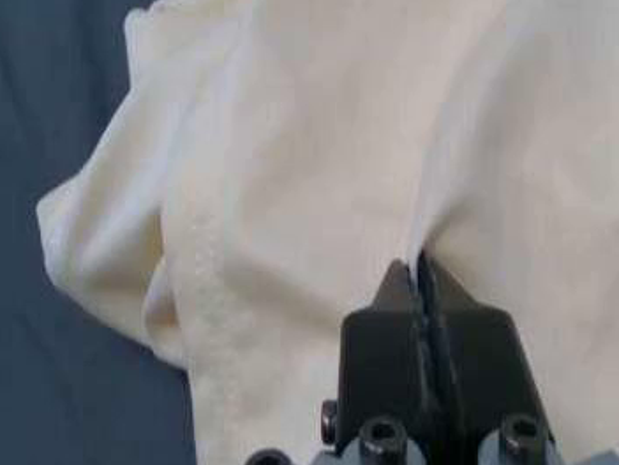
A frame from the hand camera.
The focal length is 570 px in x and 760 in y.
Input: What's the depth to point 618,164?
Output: Depth: 0.151 metres.
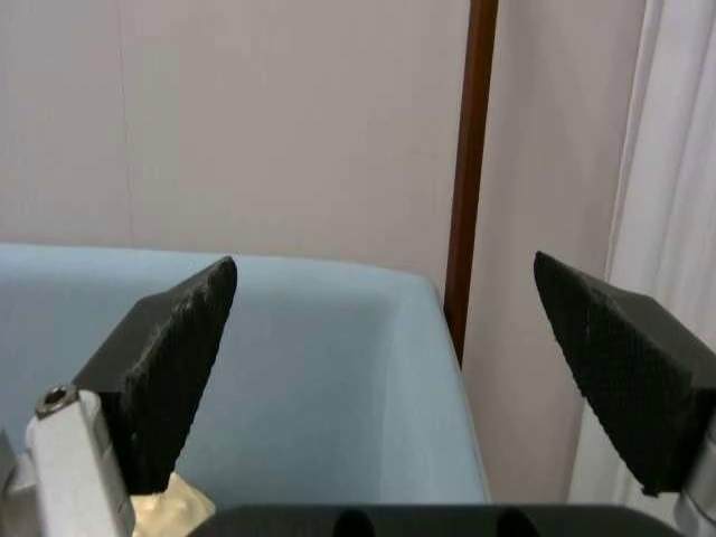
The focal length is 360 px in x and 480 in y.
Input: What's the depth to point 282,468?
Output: Depth: 0.360 metres.
